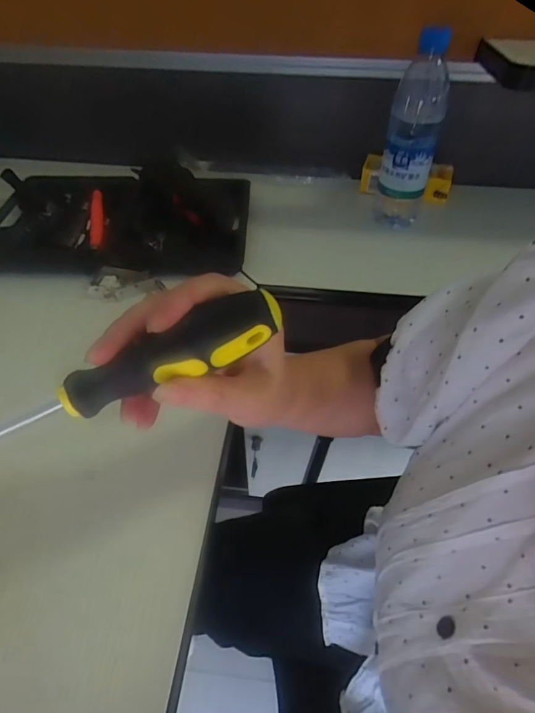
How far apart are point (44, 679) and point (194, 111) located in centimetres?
66.5

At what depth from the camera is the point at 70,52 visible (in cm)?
61.1

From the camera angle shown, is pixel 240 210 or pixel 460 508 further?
pixel 240 210

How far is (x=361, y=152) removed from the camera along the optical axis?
0.72m

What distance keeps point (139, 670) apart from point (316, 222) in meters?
0.55

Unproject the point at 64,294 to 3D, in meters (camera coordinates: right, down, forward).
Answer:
(-0.243, -0.074, 0.519)

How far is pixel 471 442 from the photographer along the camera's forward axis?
0.27 m

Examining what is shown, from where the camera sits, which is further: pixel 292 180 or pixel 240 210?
pixel 292 180

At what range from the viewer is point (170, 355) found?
0.630ft

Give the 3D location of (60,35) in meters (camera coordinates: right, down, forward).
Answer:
(-0.297, -0.460, 0.623)

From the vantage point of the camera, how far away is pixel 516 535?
9.02 inches

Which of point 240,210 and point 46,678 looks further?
point 240,210

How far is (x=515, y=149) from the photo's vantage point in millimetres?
636

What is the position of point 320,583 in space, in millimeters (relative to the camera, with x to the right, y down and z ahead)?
(60, 255, 487)

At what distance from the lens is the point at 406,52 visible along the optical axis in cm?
59.0

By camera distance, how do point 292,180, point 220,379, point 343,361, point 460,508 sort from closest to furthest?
1. point 220,379
2. point 460,508
3. point 343,361
4. point 292,180

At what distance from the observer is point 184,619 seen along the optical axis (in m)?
0.30

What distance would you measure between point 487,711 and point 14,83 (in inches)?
34.61

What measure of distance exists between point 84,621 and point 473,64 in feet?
2.46

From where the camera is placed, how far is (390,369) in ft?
1.13

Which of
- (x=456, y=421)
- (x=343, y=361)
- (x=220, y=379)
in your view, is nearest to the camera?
(x=220, y=379)

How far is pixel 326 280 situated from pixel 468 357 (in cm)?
40.6

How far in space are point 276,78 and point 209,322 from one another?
0.56 meters
